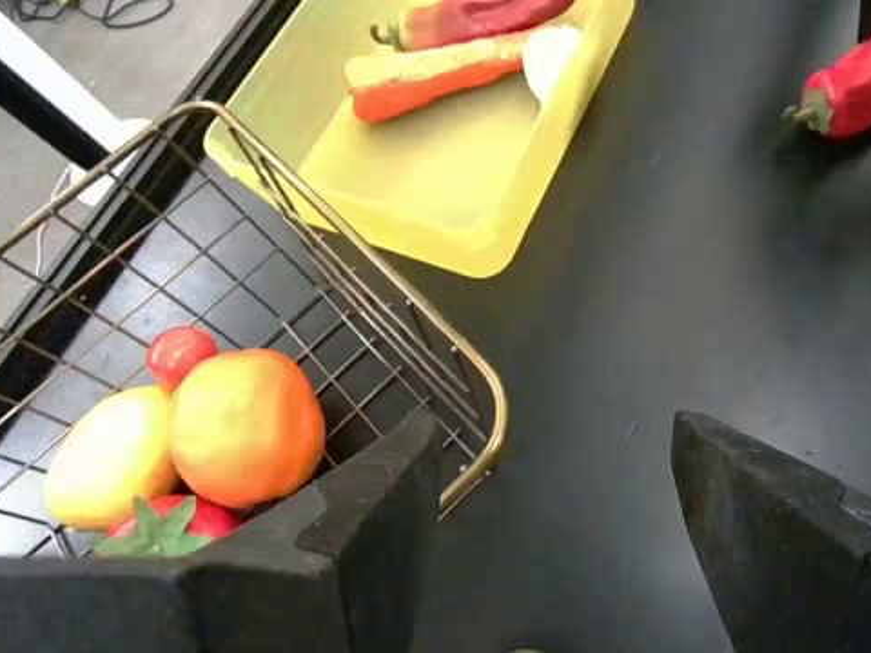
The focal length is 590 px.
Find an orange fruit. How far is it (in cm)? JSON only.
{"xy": [249, 418], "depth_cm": 26.2}
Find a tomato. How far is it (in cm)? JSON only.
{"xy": [184, 347], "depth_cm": 29.9}
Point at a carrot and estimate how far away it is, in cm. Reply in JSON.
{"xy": [398, 80], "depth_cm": 37.6}
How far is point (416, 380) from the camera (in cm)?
32.7
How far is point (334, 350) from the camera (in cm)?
34.3
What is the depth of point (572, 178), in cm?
36.0
